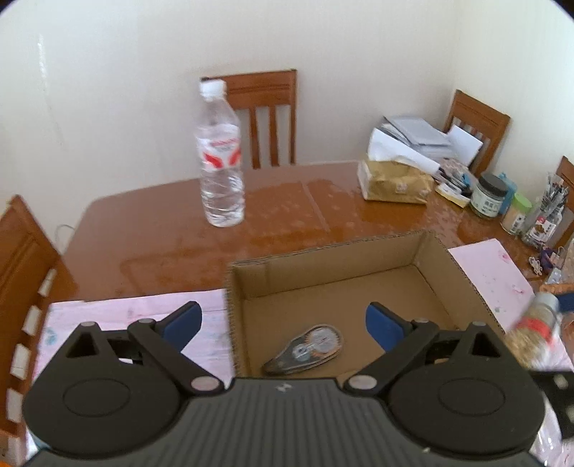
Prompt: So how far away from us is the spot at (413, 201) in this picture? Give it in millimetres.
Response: 455 mm from the camera.

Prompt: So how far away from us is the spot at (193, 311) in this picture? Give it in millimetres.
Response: 127 mm from the camera.

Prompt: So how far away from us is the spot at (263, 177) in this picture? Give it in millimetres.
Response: 525 mm from the camera.

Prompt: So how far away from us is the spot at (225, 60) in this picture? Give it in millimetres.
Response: 862 mm from the camera.

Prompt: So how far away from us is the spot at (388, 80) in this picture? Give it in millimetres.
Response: 1045 mm from the camera.

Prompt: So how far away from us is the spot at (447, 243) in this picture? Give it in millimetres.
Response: 386 mm from the camera.

